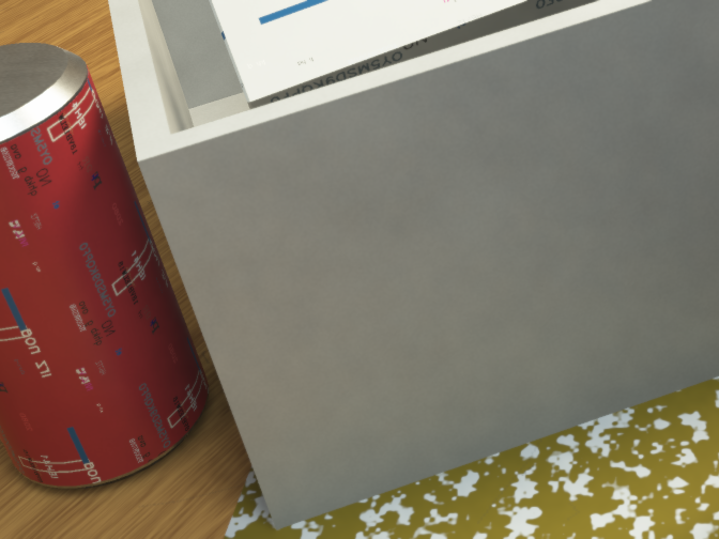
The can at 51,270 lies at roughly 35 cm from the camera.
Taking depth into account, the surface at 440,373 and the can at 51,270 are 11 cm apart.
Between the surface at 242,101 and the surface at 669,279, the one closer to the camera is the surface at 669,279.
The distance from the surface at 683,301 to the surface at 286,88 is 12 cm.
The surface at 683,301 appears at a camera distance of 35 cm.
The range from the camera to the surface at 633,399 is 37 cm.
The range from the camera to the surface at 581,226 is 33 cm.
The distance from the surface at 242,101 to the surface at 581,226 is 30 cm.
